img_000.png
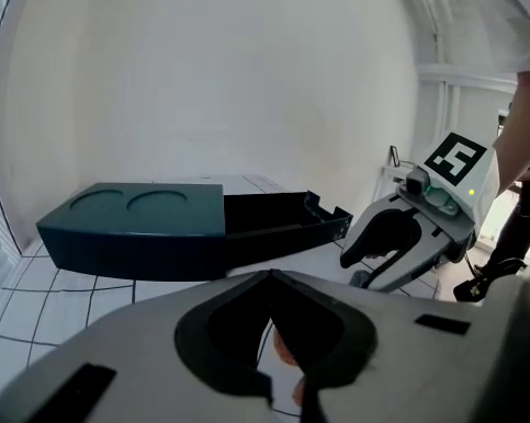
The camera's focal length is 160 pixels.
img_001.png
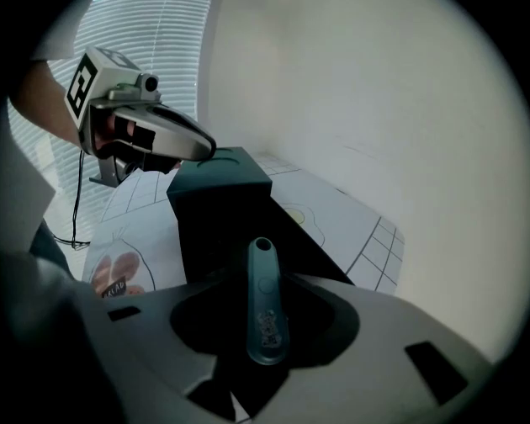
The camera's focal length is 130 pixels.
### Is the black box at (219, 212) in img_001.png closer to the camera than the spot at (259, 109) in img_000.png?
Yes

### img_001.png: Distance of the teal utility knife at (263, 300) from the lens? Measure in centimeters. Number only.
8.6

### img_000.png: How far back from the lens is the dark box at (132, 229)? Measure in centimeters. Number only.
14.0

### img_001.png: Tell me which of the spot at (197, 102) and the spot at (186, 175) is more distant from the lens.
spot at (197, 102)

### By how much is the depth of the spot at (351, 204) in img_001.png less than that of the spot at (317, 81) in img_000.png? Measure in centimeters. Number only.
29.3

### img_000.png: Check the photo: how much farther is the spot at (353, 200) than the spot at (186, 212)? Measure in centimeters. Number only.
95.7

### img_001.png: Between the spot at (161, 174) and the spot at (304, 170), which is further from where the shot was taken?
spot at (304, 170)

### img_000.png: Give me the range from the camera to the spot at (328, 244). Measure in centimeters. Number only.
27.4

